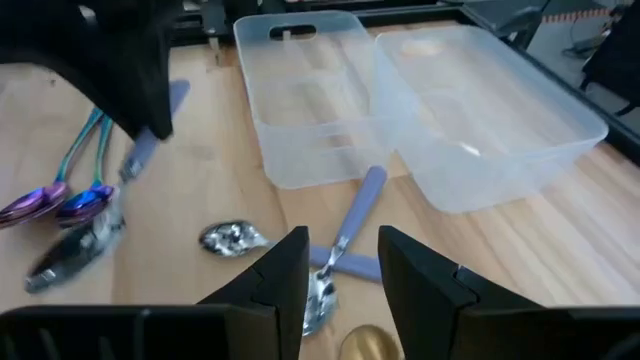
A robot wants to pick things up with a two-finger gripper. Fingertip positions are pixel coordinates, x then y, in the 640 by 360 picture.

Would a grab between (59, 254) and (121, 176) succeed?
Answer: Yes

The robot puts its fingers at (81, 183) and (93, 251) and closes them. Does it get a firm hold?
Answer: Yes

